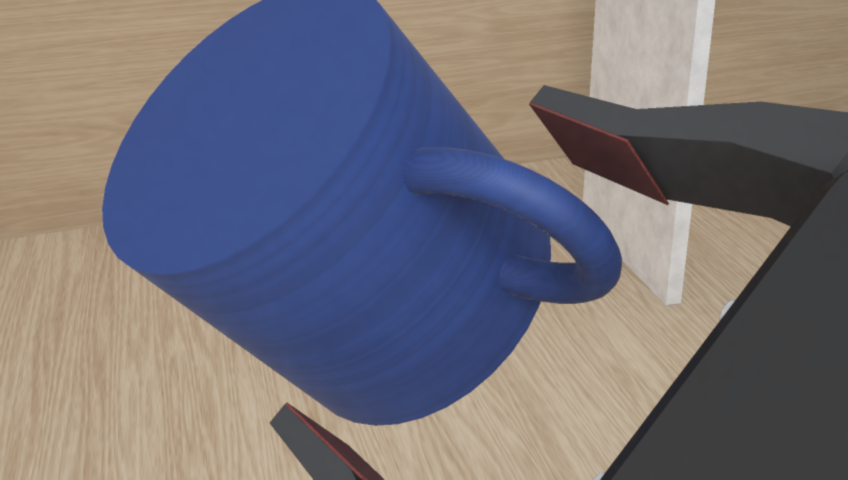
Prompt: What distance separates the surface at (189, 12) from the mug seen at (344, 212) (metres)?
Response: Approximately 2.628 meters.

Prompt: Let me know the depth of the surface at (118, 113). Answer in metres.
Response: 2.739 meters, roughly.

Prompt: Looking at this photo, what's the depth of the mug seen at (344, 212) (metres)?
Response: I'd say 0.213 meters.

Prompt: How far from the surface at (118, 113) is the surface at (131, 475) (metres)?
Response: About 1.214 meters.

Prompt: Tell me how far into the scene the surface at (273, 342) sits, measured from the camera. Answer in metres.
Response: About 0.238 meters from the camera.

